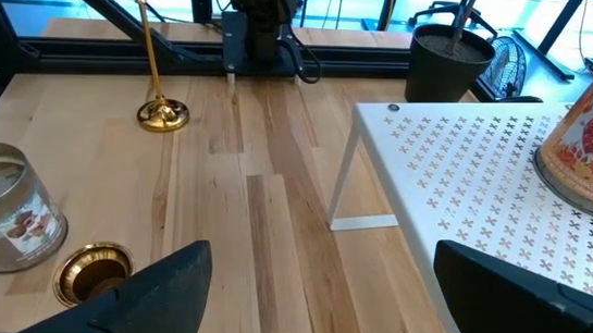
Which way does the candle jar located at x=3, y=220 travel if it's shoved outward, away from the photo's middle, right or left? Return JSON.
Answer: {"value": "left"}
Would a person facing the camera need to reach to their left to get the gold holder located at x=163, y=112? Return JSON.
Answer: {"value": "no"}
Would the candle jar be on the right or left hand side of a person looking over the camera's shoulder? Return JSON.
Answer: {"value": "left"}
